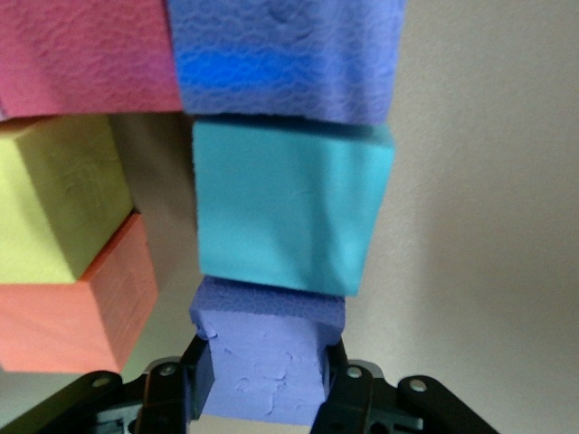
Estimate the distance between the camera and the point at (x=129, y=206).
approximately 18.9 centimeters
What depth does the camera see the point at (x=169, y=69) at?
approximately 9.6 centimeters
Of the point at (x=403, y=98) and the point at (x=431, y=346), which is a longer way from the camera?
the point at (x=431, y=346)
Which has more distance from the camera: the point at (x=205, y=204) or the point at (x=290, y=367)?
the point at (x=290, y=367)
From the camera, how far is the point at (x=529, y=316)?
approximately 19.9 centimeters
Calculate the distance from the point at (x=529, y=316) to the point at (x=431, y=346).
approximately 5.8 centimeters
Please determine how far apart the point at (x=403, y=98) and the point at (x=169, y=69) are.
approximately 9.6 centimeters
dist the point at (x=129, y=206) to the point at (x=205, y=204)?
approximately 9.2 centimeters
